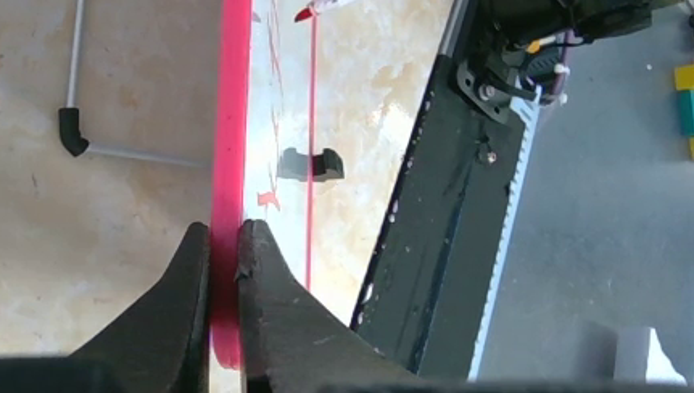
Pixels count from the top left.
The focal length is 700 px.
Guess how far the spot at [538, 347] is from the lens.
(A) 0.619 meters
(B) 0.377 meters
A

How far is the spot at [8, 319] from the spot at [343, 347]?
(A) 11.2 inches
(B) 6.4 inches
A

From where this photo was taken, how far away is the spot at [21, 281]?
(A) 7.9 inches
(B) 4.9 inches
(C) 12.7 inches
C

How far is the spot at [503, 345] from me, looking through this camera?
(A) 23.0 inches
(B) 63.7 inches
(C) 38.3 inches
A

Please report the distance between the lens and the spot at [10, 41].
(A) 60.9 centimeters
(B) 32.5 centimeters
B

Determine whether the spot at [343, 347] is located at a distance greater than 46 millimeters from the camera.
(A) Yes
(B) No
A

